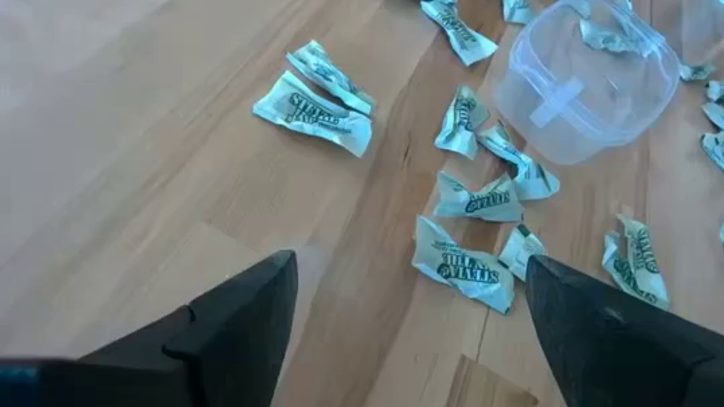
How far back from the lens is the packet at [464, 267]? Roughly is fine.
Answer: 22 cm
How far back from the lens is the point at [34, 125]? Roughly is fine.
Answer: 19 cm
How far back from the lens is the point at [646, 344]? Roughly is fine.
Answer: 7 cm
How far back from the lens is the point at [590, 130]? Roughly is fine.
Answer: 25 cm
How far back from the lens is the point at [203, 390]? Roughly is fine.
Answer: 6 cm
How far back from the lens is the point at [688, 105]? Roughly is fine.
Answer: 38 cm
